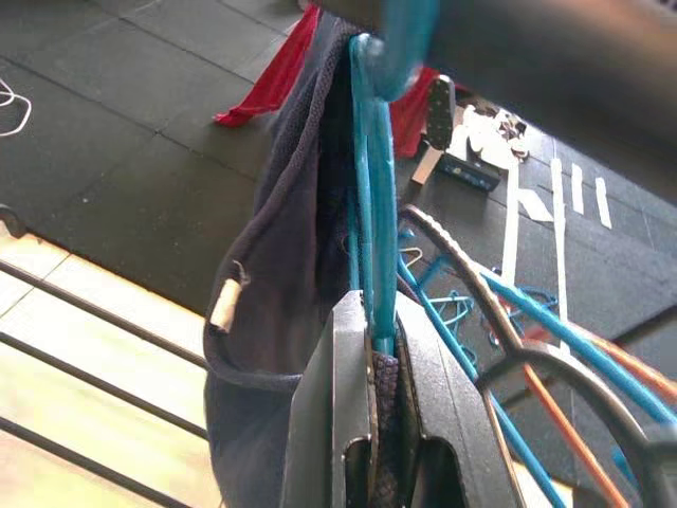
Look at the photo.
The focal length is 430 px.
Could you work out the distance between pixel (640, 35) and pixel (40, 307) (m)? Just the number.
0.983

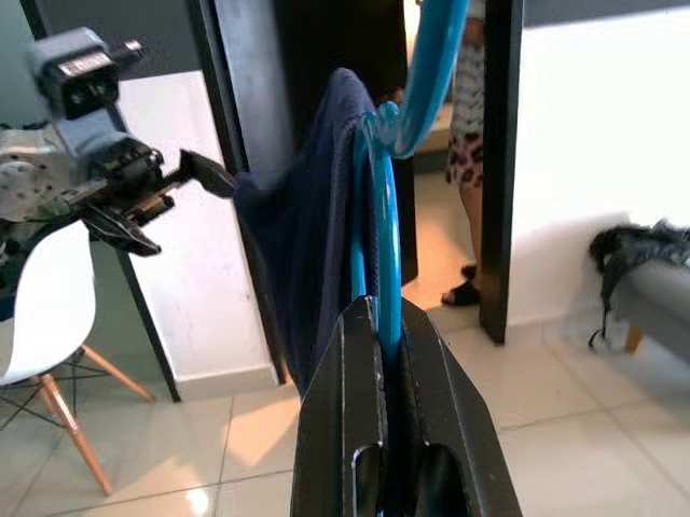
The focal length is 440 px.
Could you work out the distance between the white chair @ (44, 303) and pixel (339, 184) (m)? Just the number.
1.082

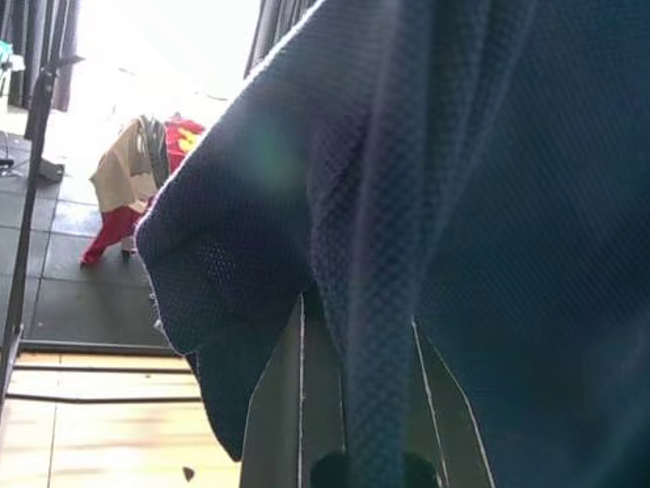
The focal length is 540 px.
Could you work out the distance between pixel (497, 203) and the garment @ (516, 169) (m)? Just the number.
0.006

